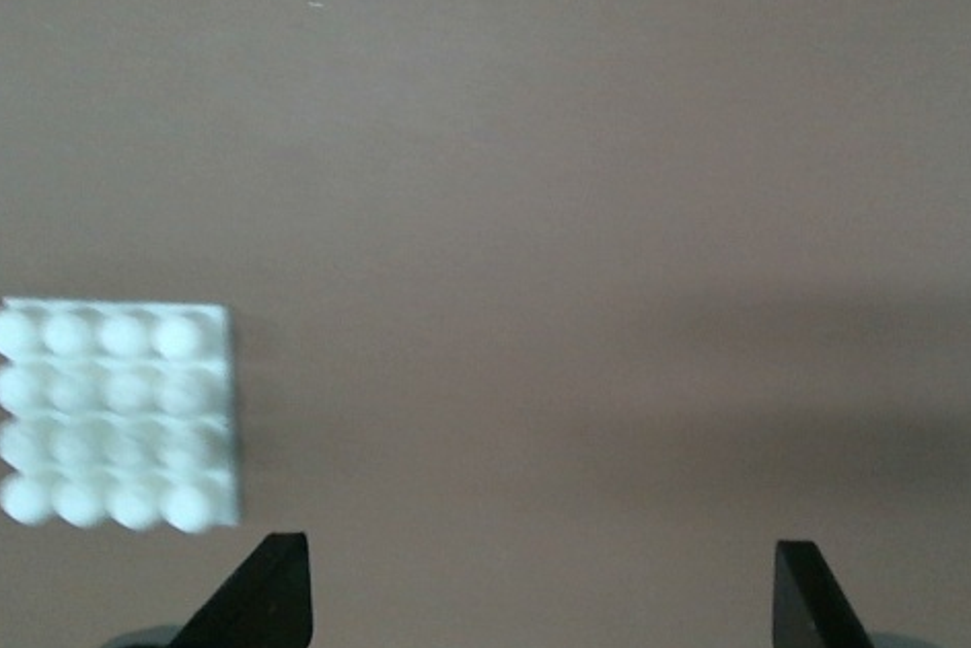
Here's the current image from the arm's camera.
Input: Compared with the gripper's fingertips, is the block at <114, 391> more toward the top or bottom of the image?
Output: The block at <114, 391> is closer to the top edge than the gripper's fingertips.
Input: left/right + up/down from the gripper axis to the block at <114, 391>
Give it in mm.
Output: Move the gripper 253 mm left and 39 mm down.
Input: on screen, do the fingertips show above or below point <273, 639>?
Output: In the shot, the fingertips are above point <273, 639>.
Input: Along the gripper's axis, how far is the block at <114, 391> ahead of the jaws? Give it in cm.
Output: 26.7 cm from the fingertips.
